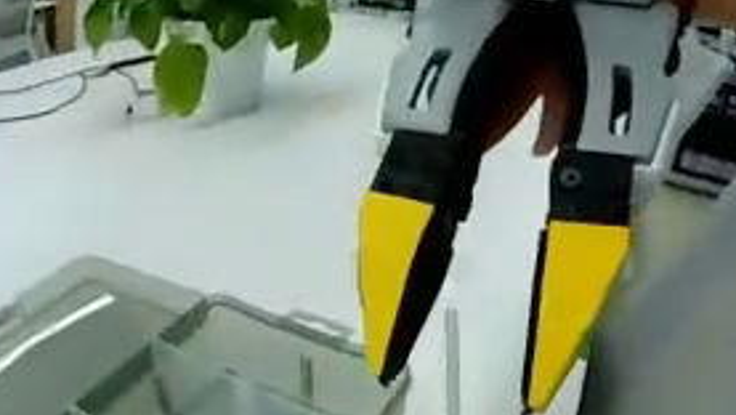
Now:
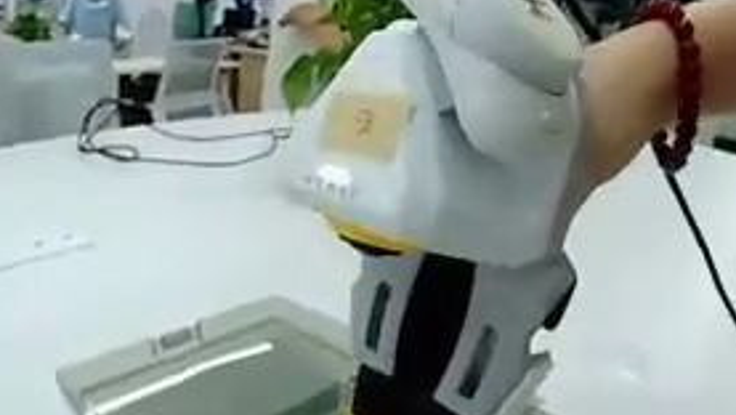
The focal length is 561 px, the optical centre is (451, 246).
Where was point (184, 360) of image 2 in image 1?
[9, 342]
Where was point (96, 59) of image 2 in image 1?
out of view
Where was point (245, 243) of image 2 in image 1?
[58, 198]
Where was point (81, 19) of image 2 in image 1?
out of view
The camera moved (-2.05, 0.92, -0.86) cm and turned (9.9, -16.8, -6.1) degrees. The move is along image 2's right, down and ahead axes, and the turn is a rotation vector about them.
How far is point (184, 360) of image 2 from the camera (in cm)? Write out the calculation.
In image 1: (9, 342)
Lens distortion: too large to triangulate
Estimated depth ≈ 29.1 cm
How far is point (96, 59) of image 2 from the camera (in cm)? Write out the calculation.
In image 1: out of view, so can't triangulate
Estimated depth ≈ 98.2 cm
